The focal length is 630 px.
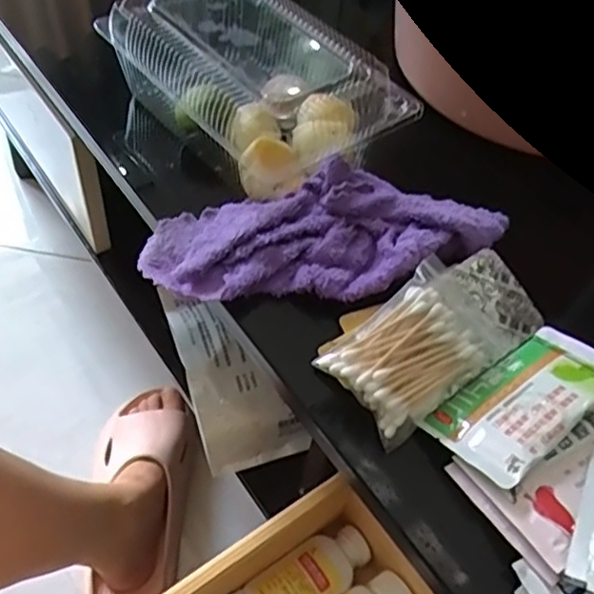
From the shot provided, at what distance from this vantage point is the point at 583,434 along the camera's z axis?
330 millimetres

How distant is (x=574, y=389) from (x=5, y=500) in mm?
359

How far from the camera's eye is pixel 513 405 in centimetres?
33.3

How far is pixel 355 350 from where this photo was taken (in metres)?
0.337

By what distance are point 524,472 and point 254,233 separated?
0.198 meters

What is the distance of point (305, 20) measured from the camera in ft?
1.439

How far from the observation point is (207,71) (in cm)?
43.3

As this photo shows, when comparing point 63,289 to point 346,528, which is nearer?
point 346,528

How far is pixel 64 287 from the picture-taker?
0.887 metres

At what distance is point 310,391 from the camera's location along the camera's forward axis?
0.368 m

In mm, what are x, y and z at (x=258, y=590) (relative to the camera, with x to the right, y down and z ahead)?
(-27, 202, 434)

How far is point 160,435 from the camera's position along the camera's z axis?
67.7 centimetres

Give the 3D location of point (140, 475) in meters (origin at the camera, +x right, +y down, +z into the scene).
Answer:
(-0.158, 0.180, 0.630)

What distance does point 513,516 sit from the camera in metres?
0.302

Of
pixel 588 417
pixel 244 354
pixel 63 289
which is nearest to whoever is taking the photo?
pixel 588 417

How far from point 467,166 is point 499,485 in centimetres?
43.0

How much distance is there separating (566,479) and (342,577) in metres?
0.192

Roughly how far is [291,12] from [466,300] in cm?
23.6

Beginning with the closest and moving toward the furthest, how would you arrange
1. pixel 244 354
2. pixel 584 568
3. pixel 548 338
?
1. pixel 584 568
2. pixel 548 338
3. pixel 244 354

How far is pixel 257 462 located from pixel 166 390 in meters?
0.229

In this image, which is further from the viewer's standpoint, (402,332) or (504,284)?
(504,284)

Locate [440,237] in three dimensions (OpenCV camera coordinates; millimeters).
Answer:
(87, -36, 385)
